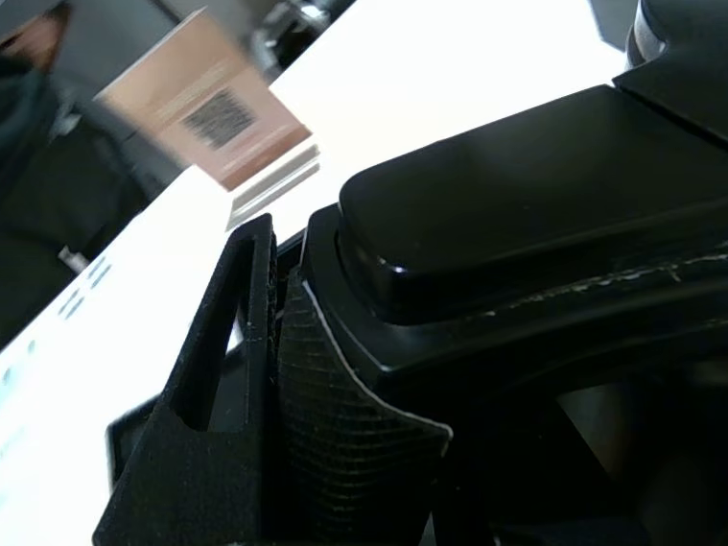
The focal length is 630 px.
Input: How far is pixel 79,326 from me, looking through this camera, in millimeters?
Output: 594 mm.
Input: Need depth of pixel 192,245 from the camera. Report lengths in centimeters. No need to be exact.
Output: 56 cm.
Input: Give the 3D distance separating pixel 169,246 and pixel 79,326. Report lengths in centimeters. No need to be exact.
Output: 13 cm.
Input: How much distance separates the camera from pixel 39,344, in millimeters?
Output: 616 mm.
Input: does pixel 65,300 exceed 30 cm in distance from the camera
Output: Yes.
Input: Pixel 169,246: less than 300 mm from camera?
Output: No.
